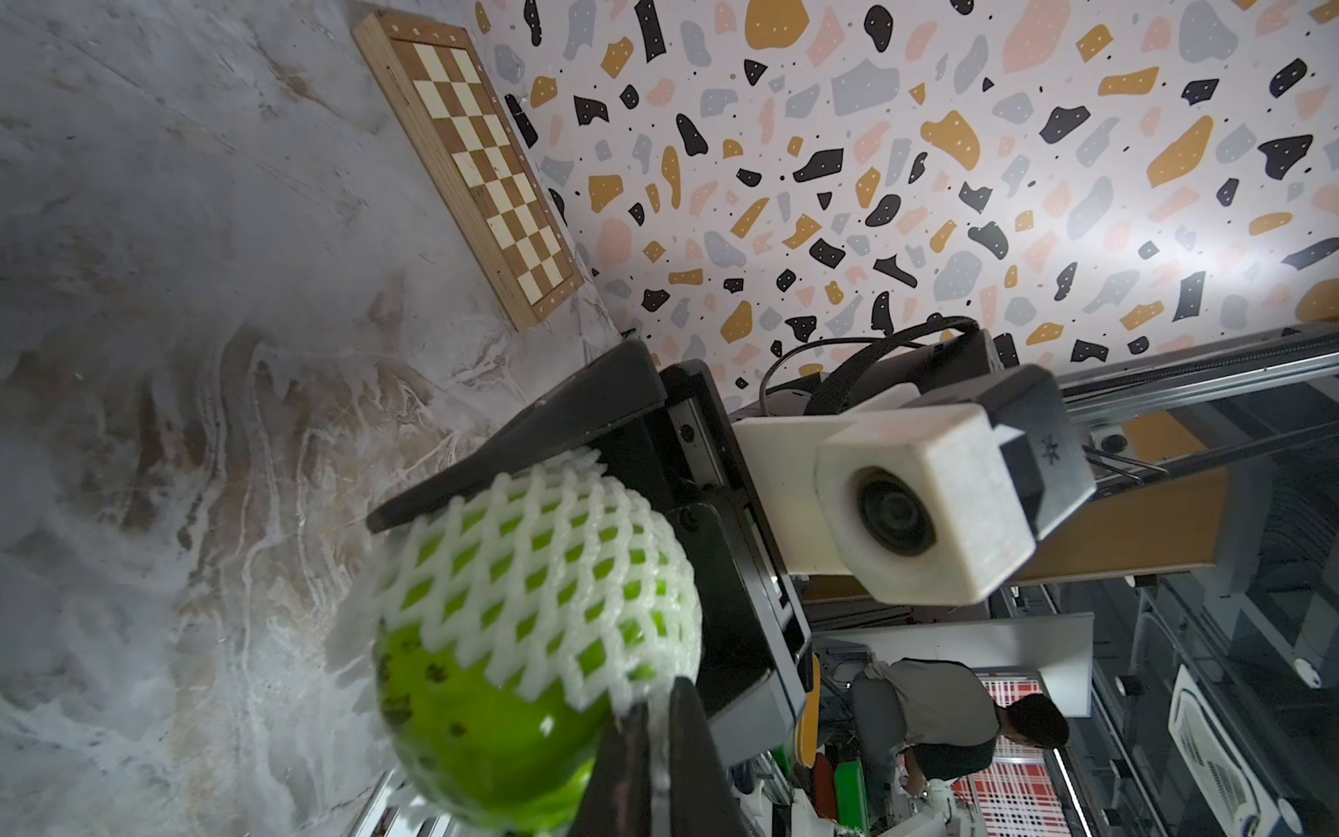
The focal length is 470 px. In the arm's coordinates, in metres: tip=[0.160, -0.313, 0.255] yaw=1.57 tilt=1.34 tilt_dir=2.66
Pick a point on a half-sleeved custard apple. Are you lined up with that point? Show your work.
Half-sleeved custard apple: pixel (476, 726)
Spot straight below the gripper: (134, 732)
Offset right in the image ≈ -0.020 m (as if seen from straight overhead; perspective puts the point's pixel right of the landing spot)
Offset up in the image ≈ -0.004 m
Image right, in the arm's axes = (cos(yaw), sin(yaw)) = (cos(1.57), sin(1.57)) = (0.001, 1.000)
Image up, in the arm's axes = (-sin(yaw), cos(yaw)) = (-1.000, 0.001)
Move = offset right · image right + offset up · image up = -0.020 · (0.001, 1.000) + (-0.004) · (-1.000, 0.001) = (0.004, -0.020) m
New position = tip + move = (0.160, -0.313) + (0.004, -0.020) = (0.164, -0.333) m
Length of the move = √(0.004² + (-0.020)²) = 0.02040 m
Lined up (within 0.02 m)? 0.02040 ≥ 0.02, so no
